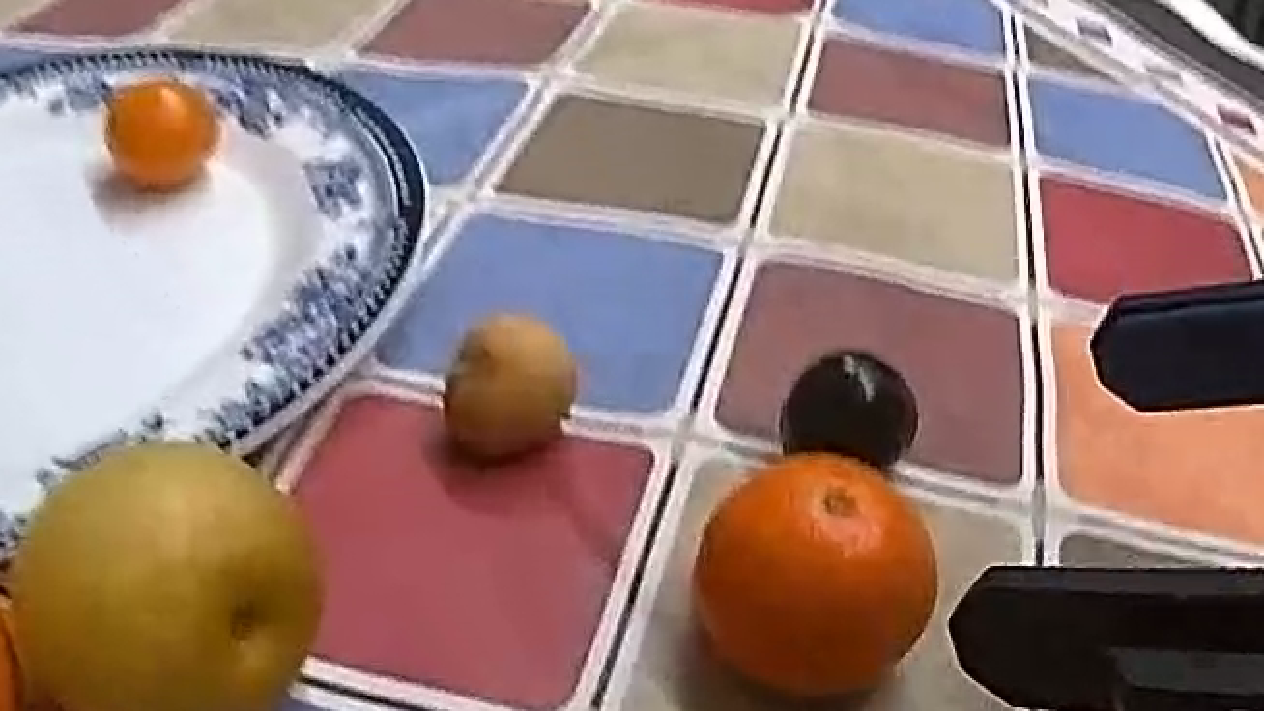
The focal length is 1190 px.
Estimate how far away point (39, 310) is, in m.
0.275
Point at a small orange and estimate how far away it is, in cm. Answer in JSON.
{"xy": [161, 134], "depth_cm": 30.0}
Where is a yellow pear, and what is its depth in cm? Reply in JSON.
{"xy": [165, 592], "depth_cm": 16.5}
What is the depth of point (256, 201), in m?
0.305
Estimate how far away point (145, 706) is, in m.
0.167
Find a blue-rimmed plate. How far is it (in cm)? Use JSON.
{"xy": [45, 346], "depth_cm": 26.4}
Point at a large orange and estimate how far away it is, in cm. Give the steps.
Pixel: (812, 572)
Opposite edges: (726, 666), (898, 493)
Size in the image = √((898 − 726)² + (666 − 493)²) = 244 px
Real size ≈ 3.9 cm
Distance = focal length × real size / size in the image = 1190 × 3.9 / 244 = 19.0 cm
